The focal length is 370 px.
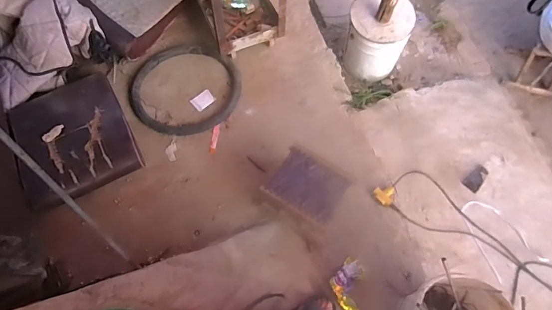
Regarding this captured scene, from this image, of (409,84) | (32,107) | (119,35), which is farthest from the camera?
(409,84)

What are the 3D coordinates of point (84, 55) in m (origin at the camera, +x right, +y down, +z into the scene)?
(-0.926, -0.483, 1.796)

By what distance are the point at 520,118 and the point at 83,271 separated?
7.294ft

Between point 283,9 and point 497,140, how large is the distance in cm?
120.1

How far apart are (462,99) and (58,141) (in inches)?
74.65

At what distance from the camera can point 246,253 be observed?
142.2 centimetres

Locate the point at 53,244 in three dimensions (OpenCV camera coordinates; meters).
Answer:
(-0.890, 0.359, 1.490)

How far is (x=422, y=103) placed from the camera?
1834 mm

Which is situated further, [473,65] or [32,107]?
[473,65]

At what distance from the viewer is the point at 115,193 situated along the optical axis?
156.7 centimetres

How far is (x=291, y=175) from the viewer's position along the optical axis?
1.287 meters

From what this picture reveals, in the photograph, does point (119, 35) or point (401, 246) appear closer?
point (401, 246)

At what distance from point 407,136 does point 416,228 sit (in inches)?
17.44

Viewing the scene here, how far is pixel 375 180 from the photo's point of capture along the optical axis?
1.535 m

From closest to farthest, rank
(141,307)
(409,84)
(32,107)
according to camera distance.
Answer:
(141,307)
(32,107)
(409,84)

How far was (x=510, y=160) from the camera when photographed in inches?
69.25

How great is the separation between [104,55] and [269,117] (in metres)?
0.869

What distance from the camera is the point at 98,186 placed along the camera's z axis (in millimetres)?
1530

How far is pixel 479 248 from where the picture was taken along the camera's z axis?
1602 mm

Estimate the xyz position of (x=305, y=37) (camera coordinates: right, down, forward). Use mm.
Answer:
(154, -623, 1963)

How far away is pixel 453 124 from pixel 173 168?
133.7 cm

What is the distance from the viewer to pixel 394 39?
5.397 ft

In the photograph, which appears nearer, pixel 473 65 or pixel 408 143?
pixel 408 143
